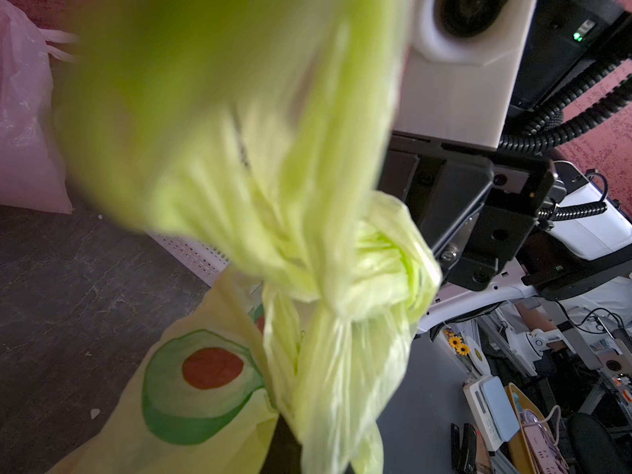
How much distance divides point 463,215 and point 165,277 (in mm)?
409

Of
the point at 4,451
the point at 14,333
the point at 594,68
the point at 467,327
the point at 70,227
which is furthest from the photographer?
the point at 467,327

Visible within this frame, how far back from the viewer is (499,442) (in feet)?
2.227

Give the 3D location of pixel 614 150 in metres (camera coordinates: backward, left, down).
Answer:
(-0.560, -0.602, -0.163)

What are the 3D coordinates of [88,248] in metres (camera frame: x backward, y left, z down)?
(-0.348, 0.308, 0.014)

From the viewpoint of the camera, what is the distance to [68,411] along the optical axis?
265 millimetres

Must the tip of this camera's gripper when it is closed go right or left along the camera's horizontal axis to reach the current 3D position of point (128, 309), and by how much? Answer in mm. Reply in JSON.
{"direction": "left", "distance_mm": 245}

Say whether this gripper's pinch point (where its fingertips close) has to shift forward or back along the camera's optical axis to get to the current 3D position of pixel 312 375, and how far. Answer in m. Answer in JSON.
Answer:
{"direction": "back", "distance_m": 0.022}

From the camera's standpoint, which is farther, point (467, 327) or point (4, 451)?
point (467, 327)

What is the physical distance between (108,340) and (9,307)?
0.099 m

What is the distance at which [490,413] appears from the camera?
2.322ft

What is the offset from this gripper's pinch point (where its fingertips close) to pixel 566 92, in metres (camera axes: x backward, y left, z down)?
(-0.065, -0.149, -0.128)

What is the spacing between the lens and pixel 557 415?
103.4 centimetres

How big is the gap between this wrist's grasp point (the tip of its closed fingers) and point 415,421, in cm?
64.4

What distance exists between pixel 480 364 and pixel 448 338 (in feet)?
0.499

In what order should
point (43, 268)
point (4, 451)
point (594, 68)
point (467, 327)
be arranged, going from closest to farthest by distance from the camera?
1. point (594, 68)
2. point (4, 451)
3. point (43, 268)
4. point (467, 327)

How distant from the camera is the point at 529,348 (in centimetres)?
120.2

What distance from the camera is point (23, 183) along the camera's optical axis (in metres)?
0.275

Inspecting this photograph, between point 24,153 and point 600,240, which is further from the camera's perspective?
point 600,240

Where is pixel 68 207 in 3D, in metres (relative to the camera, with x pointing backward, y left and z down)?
(-0.308, 0.298, -0.034)

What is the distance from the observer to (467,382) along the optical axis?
79.1cm

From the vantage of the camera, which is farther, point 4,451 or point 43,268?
point 43,268

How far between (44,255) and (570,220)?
1.914 ft

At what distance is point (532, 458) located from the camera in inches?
34.02

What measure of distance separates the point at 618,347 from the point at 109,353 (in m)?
0.985

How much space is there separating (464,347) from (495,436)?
24.7cm

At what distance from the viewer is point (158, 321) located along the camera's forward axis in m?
0.361
